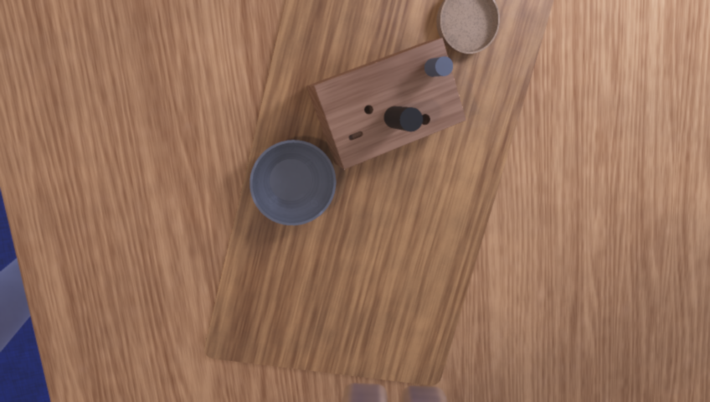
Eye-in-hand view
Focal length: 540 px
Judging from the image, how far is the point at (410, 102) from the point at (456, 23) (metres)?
0.105 metres

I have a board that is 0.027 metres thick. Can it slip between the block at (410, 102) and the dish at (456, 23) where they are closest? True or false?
false

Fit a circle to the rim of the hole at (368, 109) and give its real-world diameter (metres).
0.008 metres

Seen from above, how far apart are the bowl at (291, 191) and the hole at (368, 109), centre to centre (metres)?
0.095 metres

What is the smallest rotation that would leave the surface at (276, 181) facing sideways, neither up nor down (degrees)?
90°

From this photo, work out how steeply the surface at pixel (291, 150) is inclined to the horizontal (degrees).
46°

